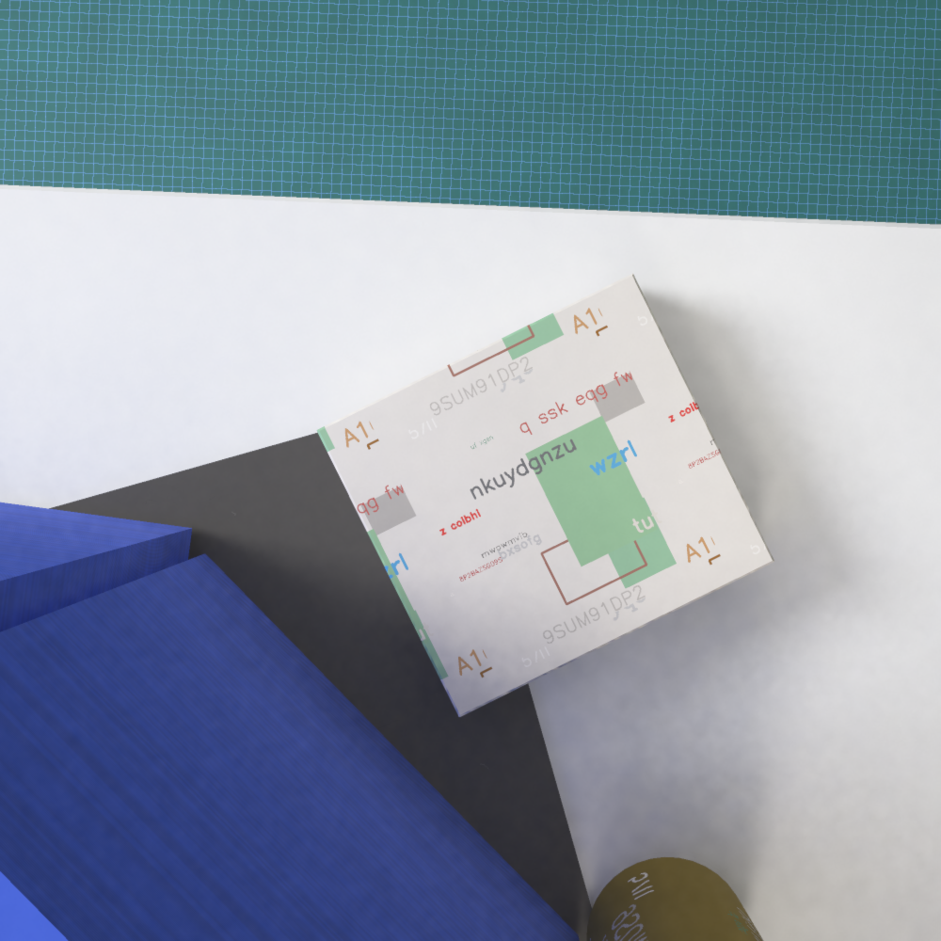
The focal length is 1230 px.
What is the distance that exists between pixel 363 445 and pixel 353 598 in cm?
6.5

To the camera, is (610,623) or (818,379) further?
(818,379)

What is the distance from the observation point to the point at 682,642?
1.534ft

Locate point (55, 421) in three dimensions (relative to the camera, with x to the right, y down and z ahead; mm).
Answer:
(-157, -19, 466)

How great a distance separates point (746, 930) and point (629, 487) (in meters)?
0.152

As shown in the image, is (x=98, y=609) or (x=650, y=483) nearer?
(x=98, y=609)

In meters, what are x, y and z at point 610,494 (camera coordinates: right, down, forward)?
(0.049, 0.008, 0.435)

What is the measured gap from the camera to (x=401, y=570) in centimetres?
43.5

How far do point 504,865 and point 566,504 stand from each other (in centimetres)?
13.9

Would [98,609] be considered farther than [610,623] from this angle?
No

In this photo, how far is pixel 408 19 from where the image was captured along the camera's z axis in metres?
1.302

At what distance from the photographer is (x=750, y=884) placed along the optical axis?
0.469 meters

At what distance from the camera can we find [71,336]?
46.6 centimetres

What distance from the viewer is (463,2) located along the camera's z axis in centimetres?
130.1

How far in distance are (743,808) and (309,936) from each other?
0.246m

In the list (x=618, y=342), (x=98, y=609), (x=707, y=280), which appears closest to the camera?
(x=98, y=609)

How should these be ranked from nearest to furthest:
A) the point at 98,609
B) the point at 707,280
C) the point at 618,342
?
1. the point at 98,609
2. the point at 618,342
3. the point at 707,280

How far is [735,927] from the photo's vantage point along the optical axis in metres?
0.399

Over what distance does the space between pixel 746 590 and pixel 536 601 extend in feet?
0.287

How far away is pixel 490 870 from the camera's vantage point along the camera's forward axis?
43.7 centimetres

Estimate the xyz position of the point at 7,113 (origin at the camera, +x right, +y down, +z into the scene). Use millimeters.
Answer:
(-490, -377, 1303)

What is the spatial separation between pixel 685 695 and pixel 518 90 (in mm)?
967

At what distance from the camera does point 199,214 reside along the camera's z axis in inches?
18.31
